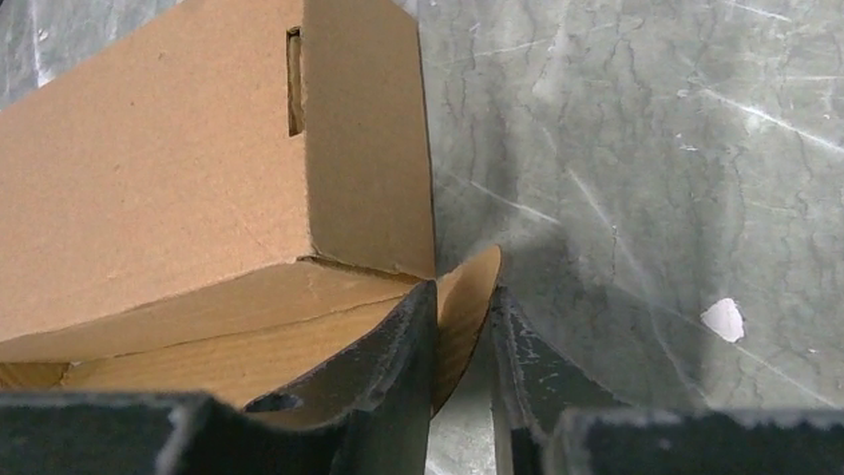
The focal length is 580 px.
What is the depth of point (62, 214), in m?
0.180
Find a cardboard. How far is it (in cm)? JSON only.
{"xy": [191, 192], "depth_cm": 15.2}
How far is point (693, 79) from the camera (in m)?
0.151
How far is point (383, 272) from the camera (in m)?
0.150
